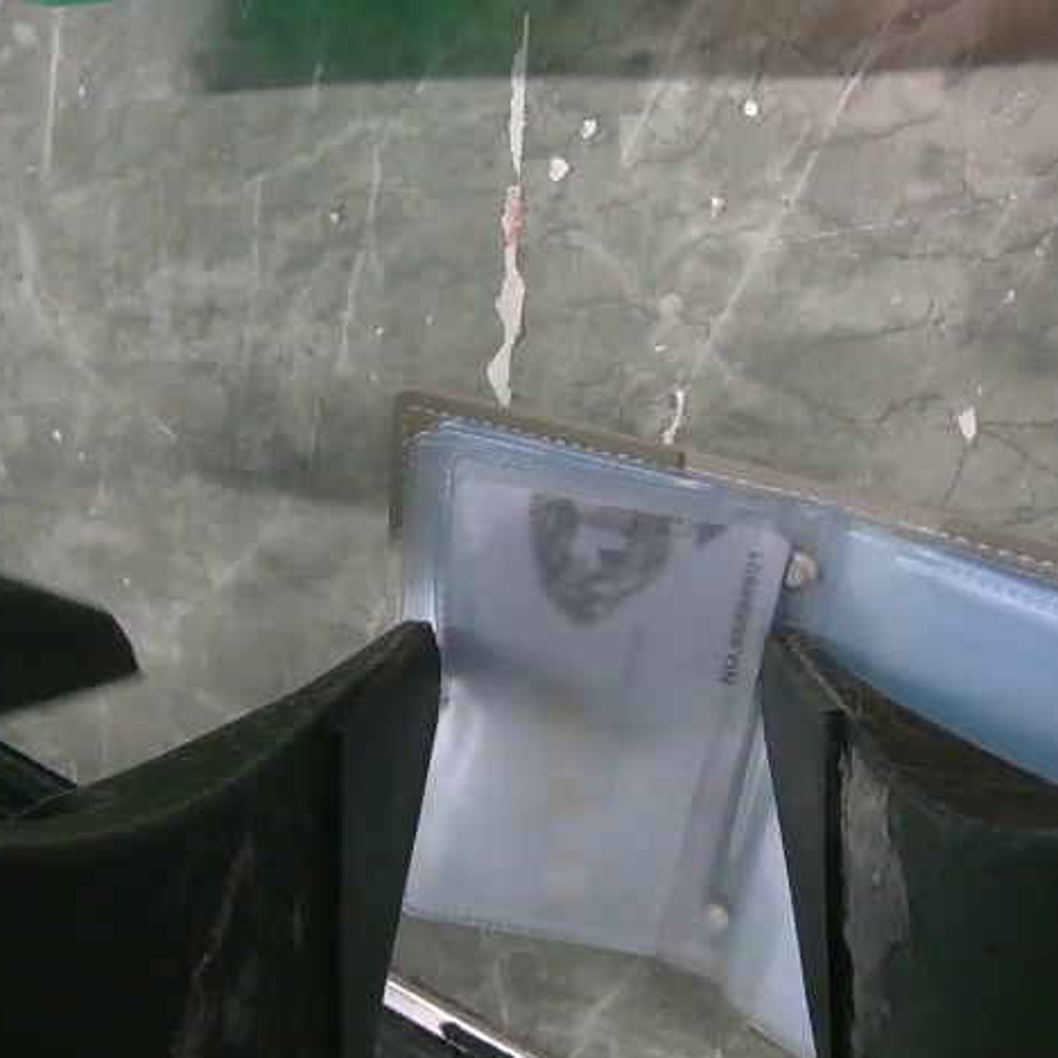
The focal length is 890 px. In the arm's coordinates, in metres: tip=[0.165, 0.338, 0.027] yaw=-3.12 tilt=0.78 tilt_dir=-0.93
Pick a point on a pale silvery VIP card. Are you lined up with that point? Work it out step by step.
Pale silvery VIP card: pixel (602, 627)
Spot straight below the gripper: (617, 636)
Gap right in the image ~ -0.001 m
Gap up in the image ~ 0.002 m
Image right, in the arm's axes = (cos(yaw), sin(yaw)) = (cos(-3.12), sin(-3.12)) = (-1.000, -0.022)
Image up, in the arm's axes = (-sin(yaw), cos(yaw)) = (0.022, -1.000)
Move = gap right * image right + gap up * image up = -0.001 * (-1.000, -0.022) + 0.002 * (0.022, -1.000) = (0.001, -0.002) m
Target = tip + move = (0.165, 0.338) + (0.001, -0.002) = (0.166, 0.336) m
Distance to move = sqrt(0.001**2 + (-0.002)**2) = 0.002 m
Lined up (within 0.02 m)? 0.002 < 0.02, so yes
